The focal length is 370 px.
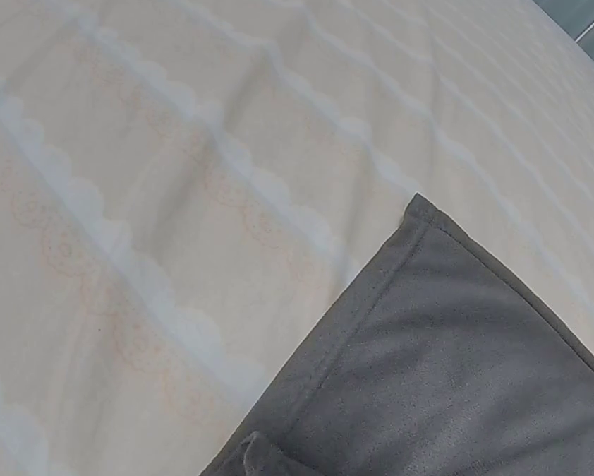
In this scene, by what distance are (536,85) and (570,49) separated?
549 mm

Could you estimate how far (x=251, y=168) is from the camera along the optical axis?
20.5 cm

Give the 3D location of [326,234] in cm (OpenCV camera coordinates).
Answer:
(1.5, -0.2, 19.4)

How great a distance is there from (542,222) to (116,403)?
31.5 centimetres

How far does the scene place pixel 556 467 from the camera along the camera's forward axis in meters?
0.141

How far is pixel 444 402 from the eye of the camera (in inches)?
5.92

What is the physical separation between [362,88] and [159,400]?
9.66 inches

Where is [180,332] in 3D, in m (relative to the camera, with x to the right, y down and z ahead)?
(-0.048, 0.035, 0.148)

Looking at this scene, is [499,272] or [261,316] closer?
[261,316]

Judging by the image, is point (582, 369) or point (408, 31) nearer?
point (582, 369)

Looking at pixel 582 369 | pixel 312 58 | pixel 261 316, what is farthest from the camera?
pixel 312 58

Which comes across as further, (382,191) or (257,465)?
(382,191)

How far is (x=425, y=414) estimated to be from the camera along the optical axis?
0.145 meters

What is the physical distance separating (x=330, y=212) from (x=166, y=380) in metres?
0.115

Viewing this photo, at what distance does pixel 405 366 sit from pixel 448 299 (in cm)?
5.1

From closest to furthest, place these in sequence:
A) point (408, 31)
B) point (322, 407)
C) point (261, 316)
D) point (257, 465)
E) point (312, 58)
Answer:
point (257, 465), point (322, 407), point (261, 316), point (312, 58), point (408, 31)

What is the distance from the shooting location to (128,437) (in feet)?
0.396

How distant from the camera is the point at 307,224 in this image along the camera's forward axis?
19.4 cm

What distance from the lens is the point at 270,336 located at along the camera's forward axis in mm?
157

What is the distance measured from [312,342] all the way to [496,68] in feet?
1.458

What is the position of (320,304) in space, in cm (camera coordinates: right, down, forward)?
(1.0, 3.0, 17.1)

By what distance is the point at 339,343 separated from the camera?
0.156 m

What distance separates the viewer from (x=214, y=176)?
195mm
